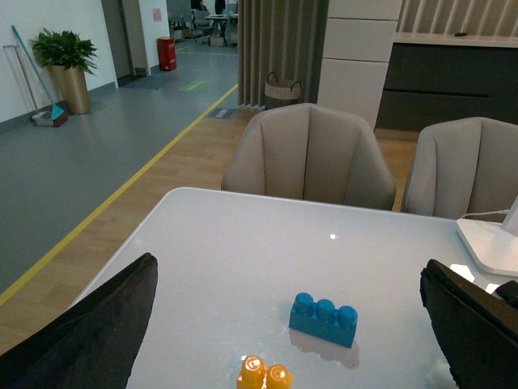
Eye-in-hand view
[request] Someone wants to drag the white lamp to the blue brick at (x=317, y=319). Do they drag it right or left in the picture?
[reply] Left.
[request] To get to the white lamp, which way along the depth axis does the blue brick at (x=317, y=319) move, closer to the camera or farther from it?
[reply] Farther.
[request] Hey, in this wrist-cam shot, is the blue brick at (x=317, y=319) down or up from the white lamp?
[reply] Down.
